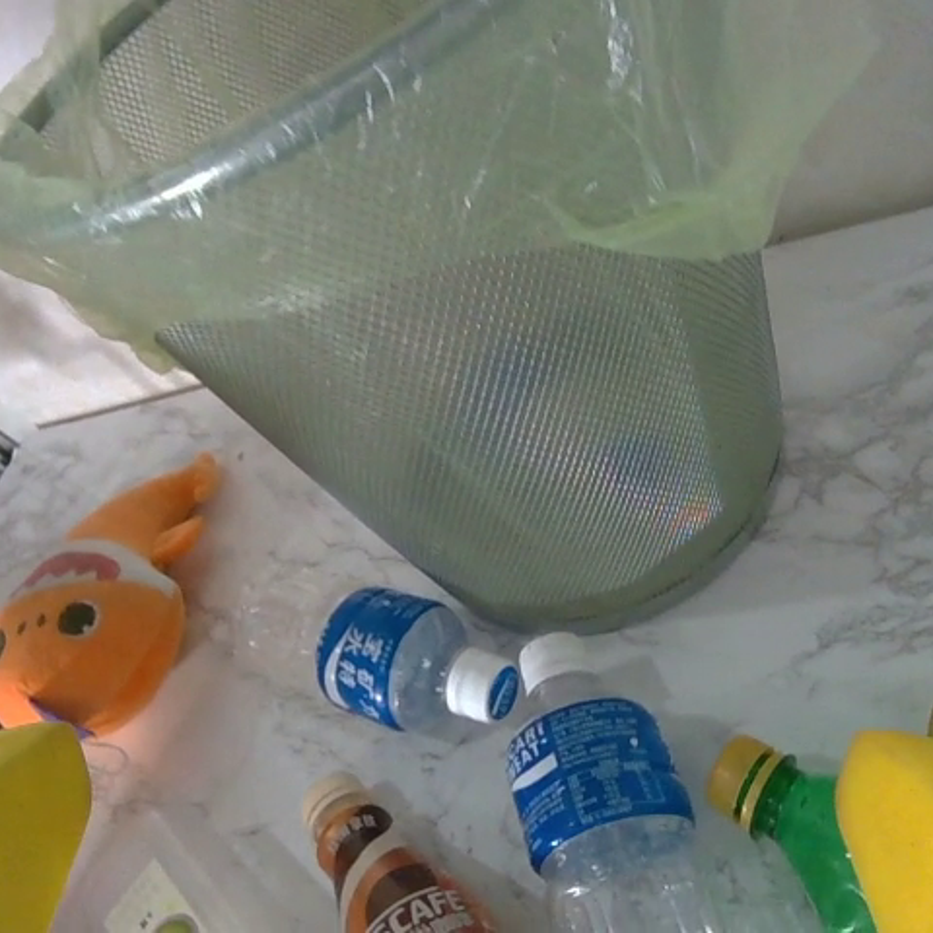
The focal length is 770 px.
(1) Does the white-cap bottle at x=401, y=665 appear to the left or to the right of the green bottle at x=784, y=805 in the frame?
Solution: left
(2) Would the gripper fingertips be able to reach the amber-brown bottle at x=387, y=889 by moving at most 10cm in a straight line?
Solution: no
(3) Ignoring horizontal offset, is the white-cap bottle at x=401, y=665 down or up from the green bottle at x=784, y=805 in the frame?
Solution: up
